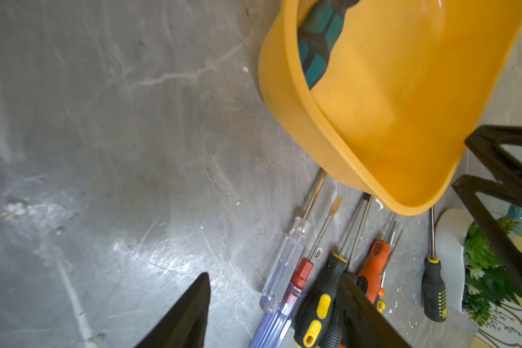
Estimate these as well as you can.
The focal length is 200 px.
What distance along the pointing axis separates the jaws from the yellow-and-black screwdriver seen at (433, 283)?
13.5 cm
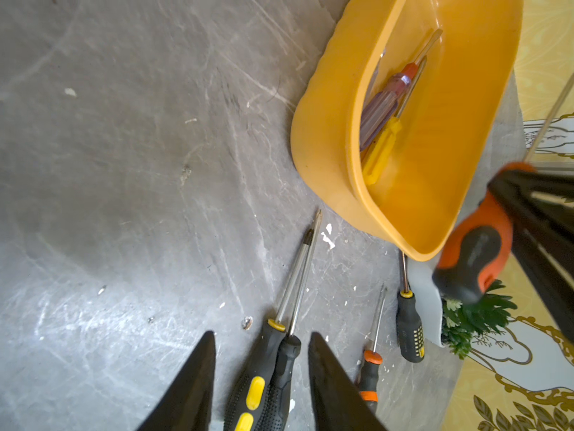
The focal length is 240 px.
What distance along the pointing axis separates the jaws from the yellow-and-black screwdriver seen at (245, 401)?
3.1 cm
